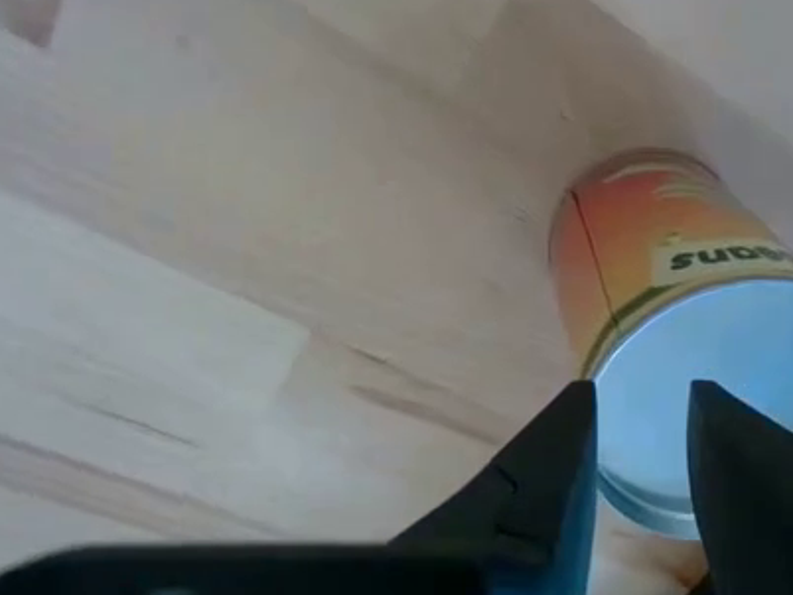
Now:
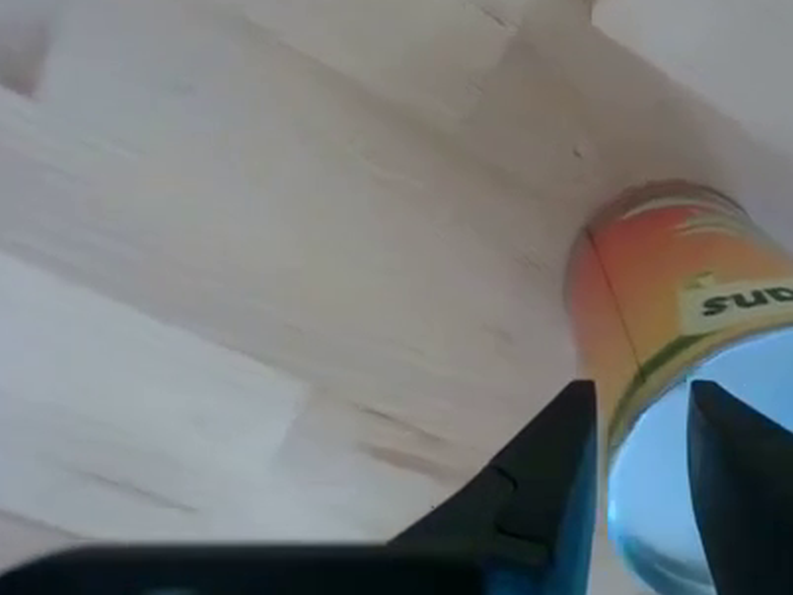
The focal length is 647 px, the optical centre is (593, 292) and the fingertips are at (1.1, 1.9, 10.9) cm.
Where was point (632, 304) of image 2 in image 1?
[608, 258]
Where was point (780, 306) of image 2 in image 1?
[739, 263]
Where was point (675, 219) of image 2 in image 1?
[653, 183]
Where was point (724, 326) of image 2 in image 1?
[689, 278]
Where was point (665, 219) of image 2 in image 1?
[644, 183]
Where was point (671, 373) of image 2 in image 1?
[639, 318]
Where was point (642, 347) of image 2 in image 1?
[615, 296]
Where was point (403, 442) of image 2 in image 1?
[396, 386]
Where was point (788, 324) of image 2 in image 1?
[744, 278]
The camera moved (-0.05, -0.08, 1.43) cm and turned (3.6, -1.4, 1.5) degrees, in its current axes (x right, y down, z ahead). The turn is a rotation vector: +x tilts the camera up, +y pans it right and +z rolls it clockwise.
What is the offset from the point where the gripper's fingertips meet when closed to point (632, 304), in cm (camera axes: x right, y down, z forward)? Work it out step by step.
Match in image 1: (608, 258)
Lens distortion: small
Corrected for the turn = (608, 258) rotated by (-3.6, 1.4, -1.5) degrees = (623, 298)
Parallax in x = 623 − 632 = -9 px, too small to triangulate
Estimated depth ≈ 14.1 cm
Right of the camera = (x − centre x) × depth ÷ focal length = (632 − 593) × 14.1 ÷ 647 = 0.8 cm
Down from the camera = (y − centre y) × depth ÷ focal length = (304 − 292) × 14.1 ÷ 647 = 0.3 cm
Offset = (right, down, depth) − fingertips = (0.8, 0.3, 14.1) − (1.1, 1.9, 10.9) = (-0.3, -1.6, 3.2) cm
Is that point where the fingertips would close? no
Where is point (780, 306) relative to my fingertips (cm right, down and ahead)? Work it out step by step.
Match in image 1: (739, 263)
Lens distortion: small
Corrected for the turn = (739, 263) rotated by (-3.6, 1.4, -1.5) degrees = (755, 300)
Parallax in x = 755 − 780 = -25 px
Pixels from centre = 755 − 593 = 162 px
Depth = (focal length × move right − pixels from centre × move ahead) ÷ parallax = (647 × (-0.05) − 162 × 1.43) ÷ (-25) = (-32.35 − 231.66) ÷ (-25) = -264.01 ÷ (-25) = 10.6 cm
Right of the camera = (x − centre x) × depth ÷ focal length = (780 − 593) × 10.6 ÷ 647 = 3.1 cm
Down from the camera = (y − centre y) × depth ÷ focal length = (306 − 292) × 10.6 ÷ 647 = 0.2 cm
Offset = (right, down, depth) − fingertips = (3.1, 0.2, 10.6) − (1.1, 1.9, 10.9) = (2.0, -1.7, -0.3) cm
Is that point where the fingertips would close? maybe
